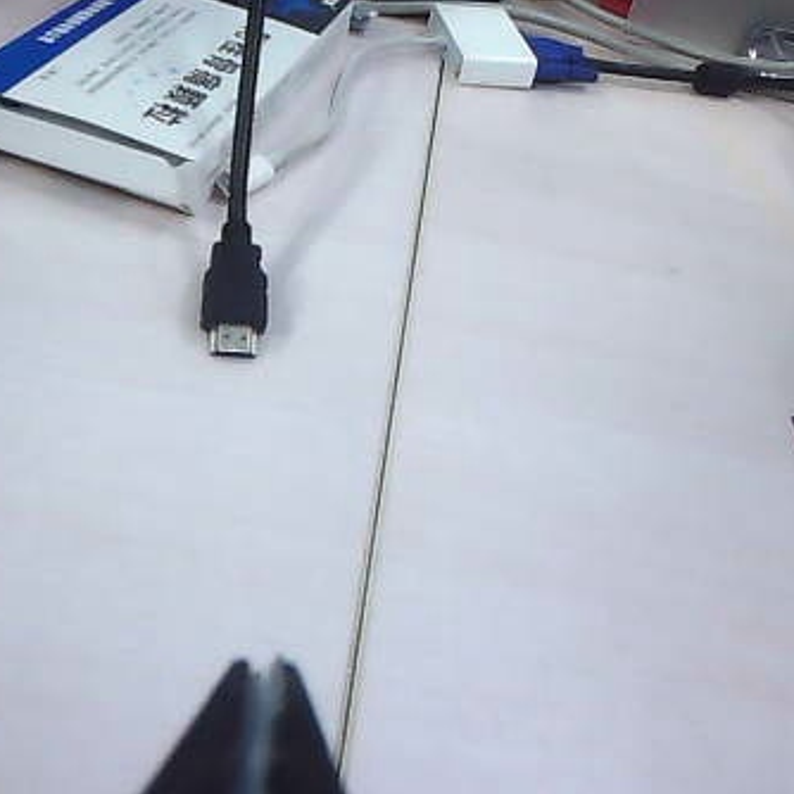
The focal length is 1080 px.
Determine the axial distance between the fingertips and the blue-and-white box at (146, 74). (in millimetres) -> The blue-and-white box at (146, 74) lies ahead of the gripper tips, along the gripper axis, by 346 millimetres.
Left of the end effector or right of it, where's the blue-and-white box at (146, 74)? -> Compared with the jaws, the blue-and-white box at (146, 74) is off to the left.
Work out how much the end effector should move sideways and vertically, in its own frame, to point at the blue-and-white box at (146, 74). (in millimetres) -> Aligning the claw with the blue-and-white box at (146, 74) in the end effector's frame takes 82 millimetres to the left and 61 millimetres down.
